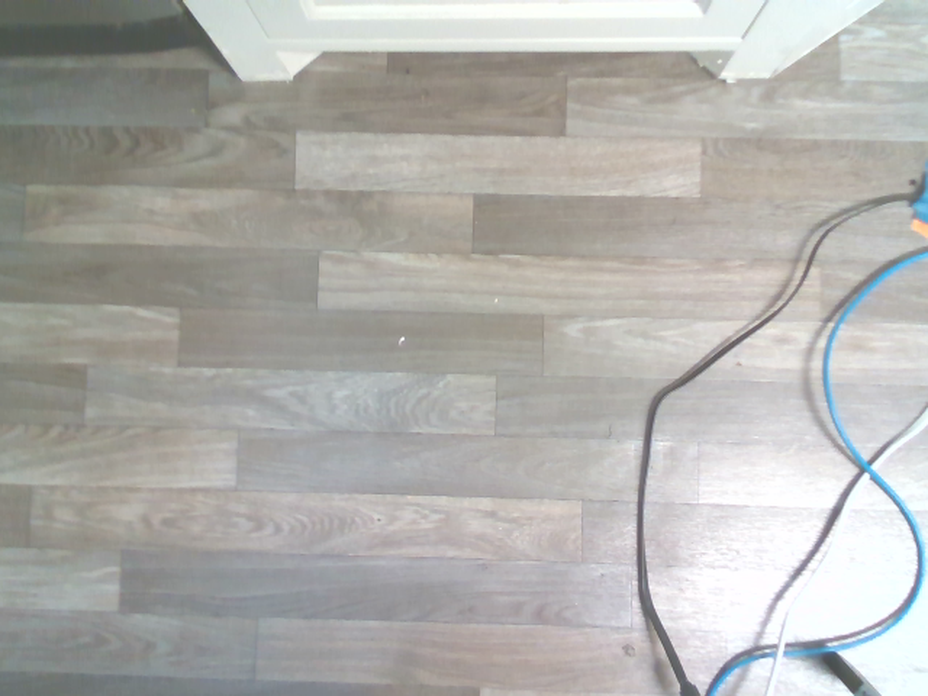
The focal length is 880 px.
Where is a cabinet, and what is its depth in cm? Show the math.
Pixel: (493, 29)
Edges: (212, 41), (825, 41)
Size in the image = 825 - 212 = 613 px
True size ≈ 63.3 cm
Depth = focal length × true size / size in the image = 880 × 63.3 / 613 = 90.9 cm
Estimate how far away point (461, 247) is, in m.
0.967
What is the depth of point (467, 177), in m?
0.970
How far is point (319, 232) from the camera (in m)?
0.970
